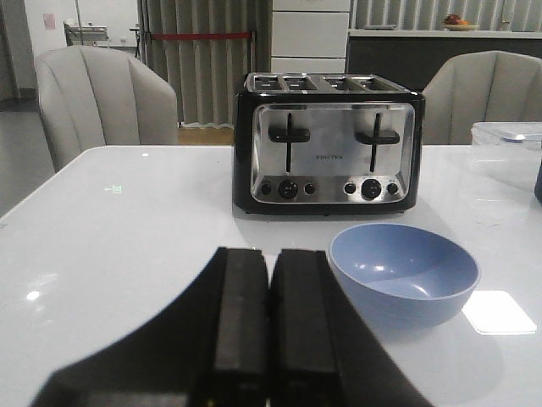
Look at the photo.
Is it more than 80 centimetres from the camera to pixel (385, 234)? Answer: No
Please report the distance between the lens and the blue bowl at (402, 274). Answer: 44.2 centimetres
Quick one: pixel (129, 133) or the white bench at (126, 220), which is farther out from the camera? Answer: Pixel (129, 133)
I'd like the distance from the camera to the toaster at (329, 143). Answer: 55.2 centimetres
